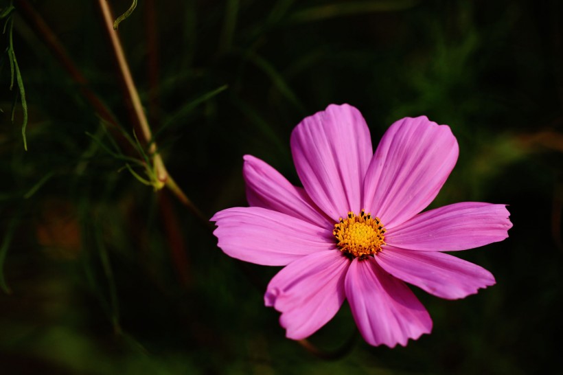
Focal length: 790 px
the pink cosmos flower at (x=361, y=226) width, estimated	7.3 centimeters
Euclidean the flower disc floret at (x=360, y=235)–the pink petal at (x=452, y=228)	2.4 centimeters
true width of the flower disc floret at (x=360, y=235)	1.3 centimeters
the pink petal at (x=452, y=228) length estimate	3.0 centimeters
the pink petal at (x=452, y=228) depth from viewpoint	18.9 centimeters
